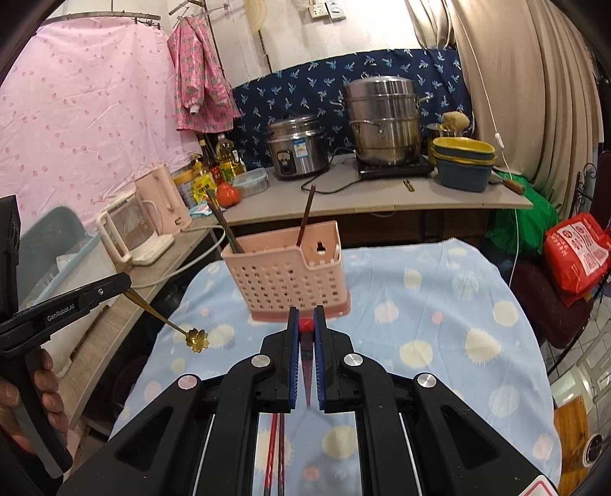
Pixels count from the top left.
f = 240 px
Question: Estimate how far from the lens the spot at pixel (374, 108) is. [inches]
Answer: Looks like 25.6 in.

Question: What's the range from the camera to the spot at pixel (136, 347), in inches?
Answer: I'd estimate 25.6 in.

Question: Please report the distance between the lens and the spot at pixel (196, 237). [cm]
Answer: Estimated at 66.9 cm.

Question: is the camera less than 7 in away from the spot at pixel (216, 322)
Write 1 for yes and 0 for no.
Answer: 0

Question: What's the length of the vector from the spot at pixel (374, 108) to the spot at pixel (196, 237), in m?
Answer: 0.706 m

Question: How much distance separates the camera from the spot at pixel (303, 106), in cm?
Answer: 100.7 cm from the camera.

